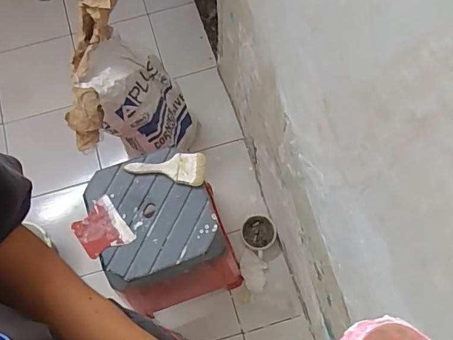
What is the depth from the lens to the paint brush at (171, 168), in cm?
98.4
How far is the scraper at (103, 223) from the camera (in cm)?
95.3
